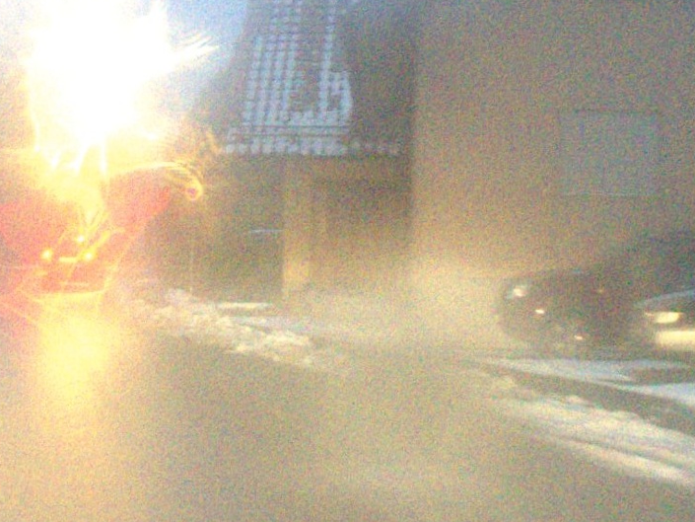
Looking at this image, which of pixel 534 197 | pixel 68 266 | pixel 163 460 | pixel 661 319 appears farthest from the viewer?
pixel 68 266

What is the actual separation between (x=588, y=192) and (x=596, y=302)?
10.2 ft

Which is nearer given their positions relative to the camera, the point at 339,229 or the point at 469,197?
the point at 469,197

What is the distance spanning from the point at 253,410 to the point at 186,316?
483 inches

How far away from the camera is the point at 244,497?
32.2ft

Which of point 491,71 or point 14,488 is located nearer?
point 14,488

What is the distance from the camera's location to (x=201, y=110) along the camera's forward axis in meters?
46.4

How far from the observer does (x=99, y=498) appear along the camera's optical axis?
9506 millimetres

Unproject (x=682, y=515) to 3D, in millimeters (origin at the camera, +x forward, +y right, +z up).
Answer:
(9598, 1942, -1417)

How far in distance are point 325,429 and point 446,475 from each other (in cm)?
270

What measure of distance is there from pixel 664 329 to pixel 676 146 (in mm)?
6050

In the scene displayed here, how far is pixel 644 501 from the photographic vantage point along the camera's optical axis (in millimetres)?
10335

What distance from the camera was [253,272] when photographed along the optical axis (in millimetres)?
36674

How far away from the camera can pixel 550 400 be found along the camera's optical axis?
602 inches

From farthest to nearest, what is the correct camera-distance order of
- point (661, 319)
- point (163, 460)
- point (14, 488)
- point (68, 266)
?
point (68, 266)
point (661, 319)
point (163, 460)
point (14, 488)

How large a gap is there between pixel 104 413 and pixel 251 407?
1578 millimetres

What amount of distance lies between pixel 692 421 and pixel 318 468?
3.66m

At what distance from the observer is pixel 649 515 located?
9.74 m

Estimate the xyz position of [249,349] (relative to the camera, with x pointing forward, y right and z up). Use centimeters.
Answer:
(2306, -141, -123)

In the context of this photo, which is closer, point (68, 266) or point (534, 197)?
point (534, 197)

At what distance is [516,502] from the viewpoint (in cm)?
979

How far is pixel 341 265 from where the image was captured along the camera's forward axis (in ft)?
106

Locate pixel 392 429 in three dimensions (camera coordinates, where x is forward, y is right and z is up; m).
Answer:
(13.39, 0.37, -1.34)
